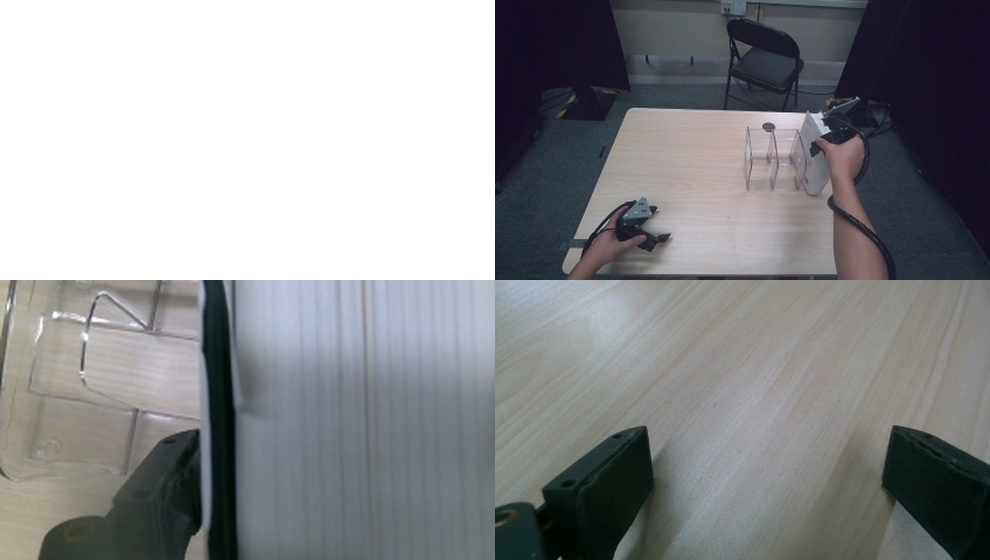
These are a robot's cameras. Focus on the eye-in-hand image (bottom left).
Comparing point x=311, y=528 and the divider at x=67, y=373, the smaller distance from the camera belongs to point x=311, y=528.
Judging by eye, point x=485, y=525 is 5.8 centimetres from the camera.
In camera coordinates, point x=308, y=486 has a depth of 6.2 centimetres.
